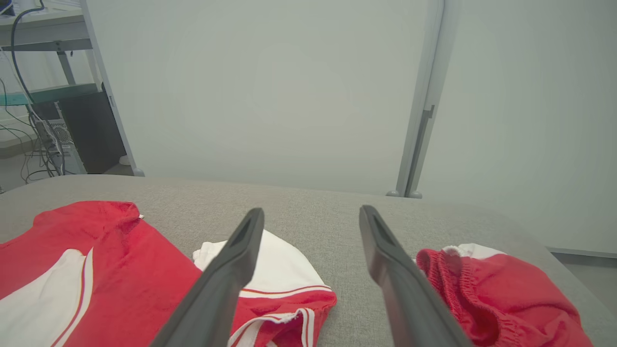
[request] How far is the surface at (52, 139) from where the picture was taken? Reply in plain English.
[reply] The depth is 1273 mm.
[request] How far is the surface at (387, 157) from where the picture was taken? Reply in plain English.
[reply] The depth is 724 mm.
[request] How far is the surface at (199, 244) from where the picture was taken? Reply in plain English.
[reply] The depth is 314 mm.
[request] How far is the surface at (514, 167) from where the picture was taken? Reply in plain English.
[reply] The depth is 672 mm.
[request] How far is the surface at (508, 245) from where the picture was taken? Reply in plain English.
[reply] The depth is 341 mm.
[request] How far is the surface at (482, 175) from where the picture was taken? Reply in plain English.
[reply] The depth is 699 mm.
[request] What is the depth value of the surface at (333, 49)? Reply in plain English.
[reply] Close to 618 mm.
